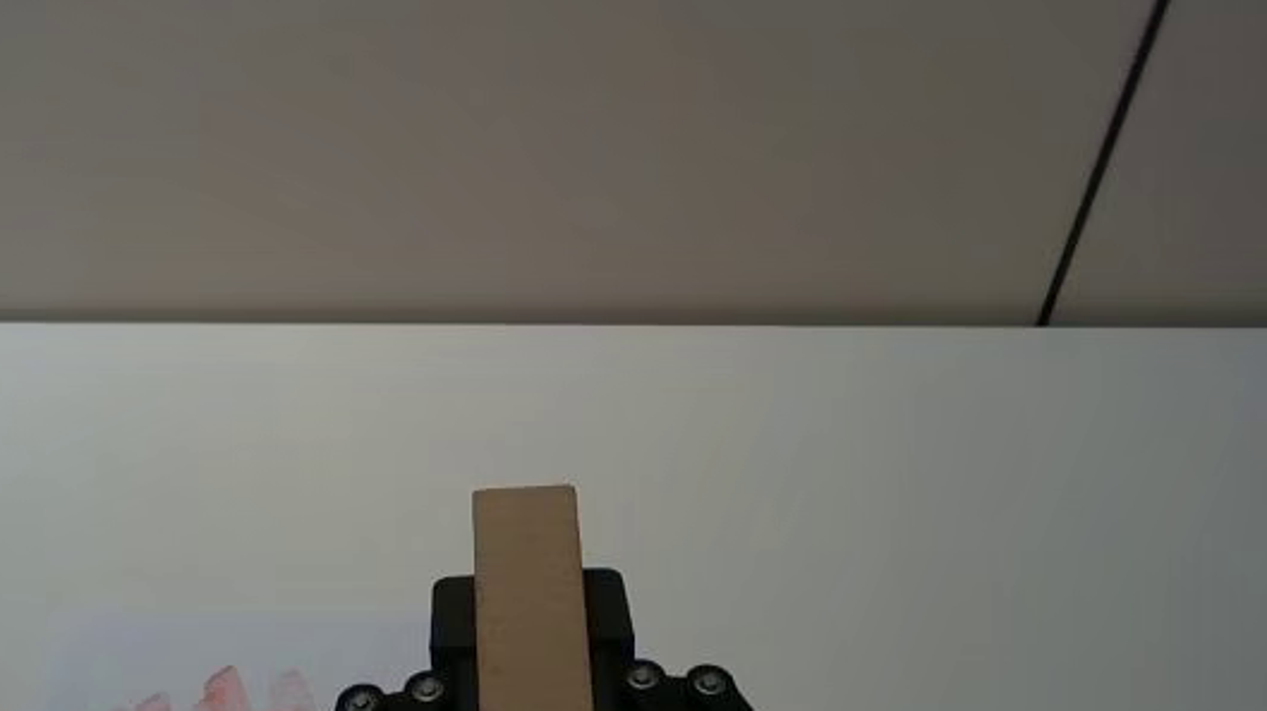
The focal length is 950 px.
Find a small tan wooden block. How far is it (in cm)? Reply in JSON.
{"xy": [530, 587], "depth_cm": 15.7}
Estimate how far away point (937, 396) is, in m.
0.363
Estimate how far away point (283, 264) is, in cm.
42.1
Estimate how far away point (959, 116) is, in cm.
31.6
